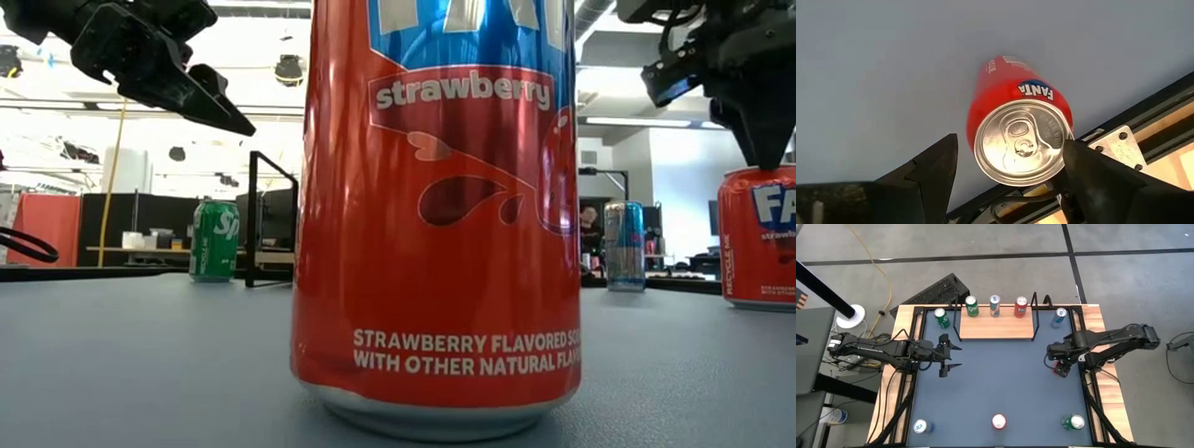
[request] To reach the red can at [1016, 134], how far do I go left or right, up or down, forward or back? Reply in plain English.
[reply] 0 mm to the right, 7 mm up and 1 mm forward, relative to the hand.
